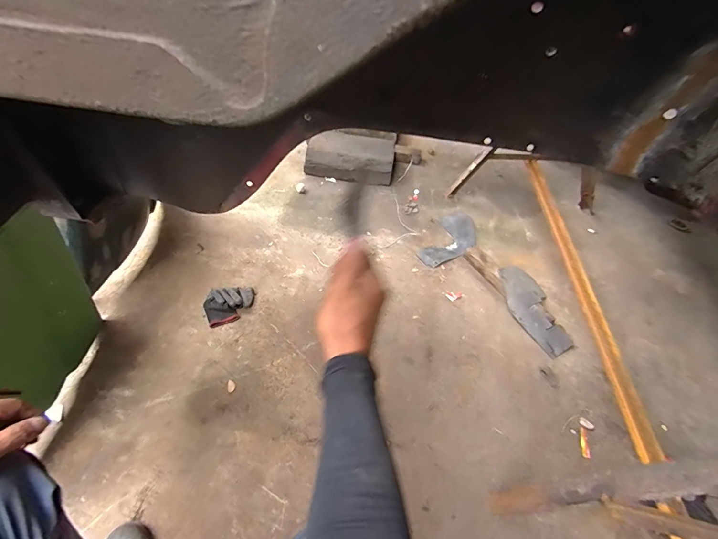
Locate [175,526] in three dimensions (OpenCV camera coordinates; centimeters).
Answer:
(-33.8, 47.5, 68.5)

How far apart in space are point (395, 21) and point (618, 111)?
12.24 inches

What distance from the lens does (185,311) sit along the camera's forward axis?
100.6cm

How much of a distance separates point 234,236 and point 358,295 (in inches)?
37.50

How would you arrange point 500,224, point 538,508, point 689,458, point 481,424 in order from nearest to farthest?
point 689,458, point 538,508, point 481,424, point 500,224

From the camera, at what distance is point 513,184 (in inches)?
61.09

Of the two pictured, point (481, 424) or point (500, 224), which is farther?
point (500, 224)

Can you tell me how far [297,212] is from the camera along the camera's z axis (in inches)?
52.22

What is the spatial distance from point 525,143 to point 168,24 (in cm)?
34.1

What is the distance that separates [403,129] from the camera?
0.36 metres

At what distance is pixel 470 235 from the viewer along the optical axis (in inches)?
51.21

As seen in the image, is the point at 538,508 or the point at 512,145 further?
the point at 538,508

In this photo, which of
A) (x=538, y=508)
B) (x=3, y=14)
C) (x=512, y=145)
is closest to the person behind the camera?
(x=3, y=14)

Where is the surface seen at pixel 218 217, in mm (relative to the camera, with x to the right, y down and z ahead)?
(-474, -177, 1253)

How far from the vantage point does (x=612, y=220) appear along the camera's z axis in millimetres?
1397

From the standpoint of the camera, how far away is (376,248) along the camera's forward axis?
1225 mm

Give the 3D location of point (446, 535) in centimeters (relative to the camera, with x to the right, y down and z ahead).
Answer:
(16.9, 51.1, 71.2)

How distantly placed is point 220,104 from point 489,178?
1610 millimetres

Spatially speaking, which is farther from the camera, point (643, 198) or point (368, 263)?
point (643, 198)

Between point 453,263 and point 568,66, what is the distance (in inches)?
37.84

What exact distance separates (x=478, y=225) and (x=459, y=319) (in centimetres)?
46.2

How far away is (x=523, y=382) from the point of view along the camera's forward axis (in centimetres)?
93.6

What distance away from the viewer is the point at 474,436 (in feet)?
2.80
